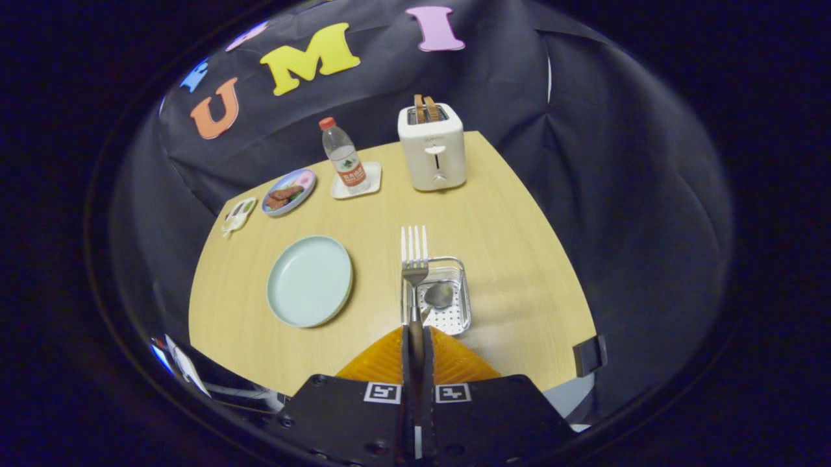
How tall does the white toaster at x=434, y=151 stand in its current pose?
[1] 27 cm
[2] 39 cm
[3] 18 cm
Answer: [3]
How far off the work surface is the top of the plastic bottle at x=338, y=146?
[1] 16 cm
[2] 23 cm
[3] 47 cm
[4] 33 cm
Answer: [2]
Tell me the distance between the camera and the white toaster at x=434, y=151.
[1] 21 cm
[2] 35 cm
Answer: [2]
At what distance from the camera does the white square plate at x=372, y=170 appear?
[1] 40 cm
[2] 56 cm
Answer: [2]
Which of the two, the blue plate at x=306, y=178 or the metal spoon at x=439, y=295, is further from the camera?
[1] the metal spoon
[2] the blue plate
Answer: [2]
